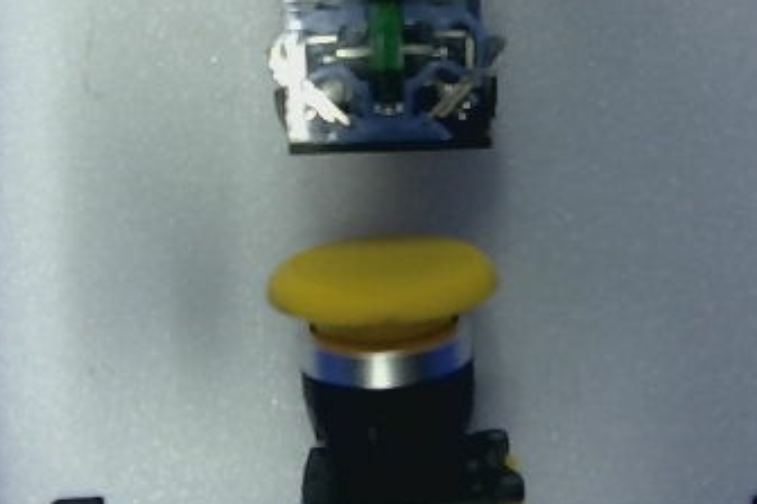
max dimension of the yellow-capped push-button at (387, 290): 3.6 cm
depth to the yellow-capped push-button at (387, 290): 16.7 cm
